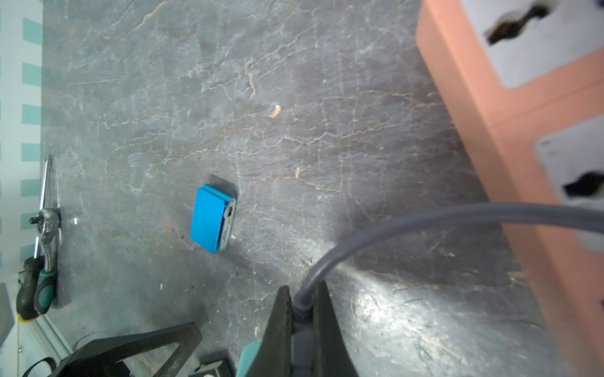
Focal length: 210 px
point <472, 262> depth estimate - 99 millimeters.
direct distance point <81, 75>–point <183, 226> - 225 millimeters.
point <212, 155> distance from point <539, 168> - 174 millimeters.
viewer distance to point <539, 168> - 66 millimeters.
point <472, 262> to point <526, 363> straight line - 43 millimeters.
point <81, 75> camera range - 246 millimeters.
camera-to-point <526, 363> distance - 92 millimeters.
